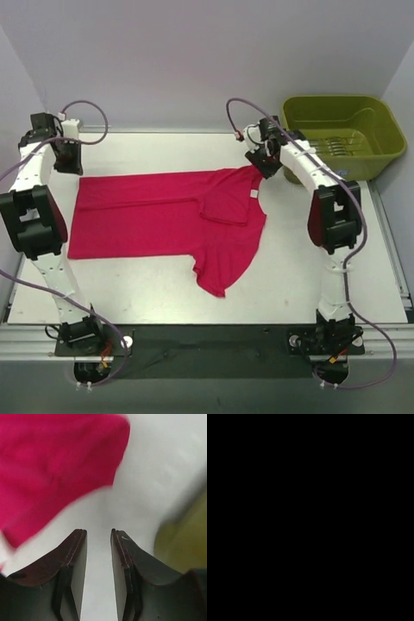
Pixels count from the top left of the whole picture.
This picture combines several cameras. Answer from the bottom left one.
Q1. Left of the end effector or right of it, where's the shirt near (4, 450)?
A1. Left.

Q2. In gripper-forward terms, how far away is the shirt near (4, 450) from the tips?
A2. Around 41 millimetres.

